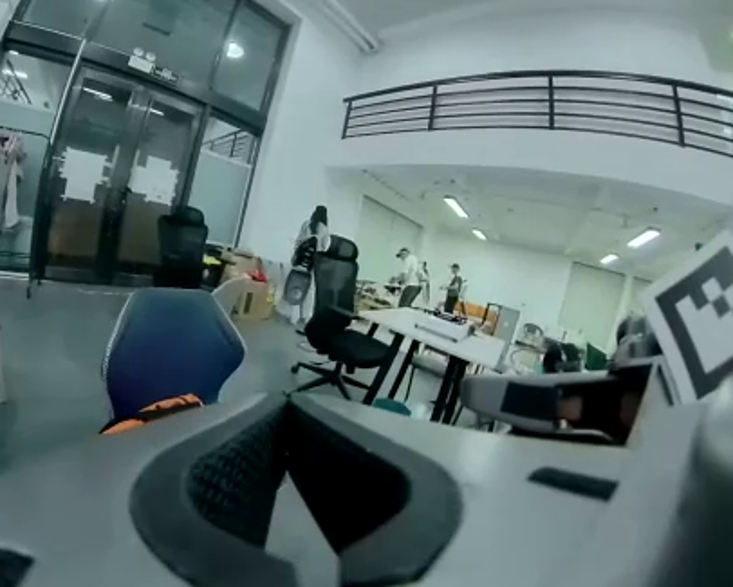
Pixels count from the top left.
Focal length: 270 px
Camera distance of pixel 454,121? 3.27 m
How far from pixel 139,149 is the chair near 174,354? 3.05 m
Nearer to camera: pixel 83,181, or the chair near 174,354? the chair near 174,354
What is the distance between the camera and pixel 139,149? 2.12 m
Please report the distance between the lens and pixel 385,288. 6.78 m
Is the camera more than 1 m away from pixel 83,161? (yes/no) yes
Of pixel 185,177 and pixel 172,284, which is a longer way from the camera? pixel 185,177
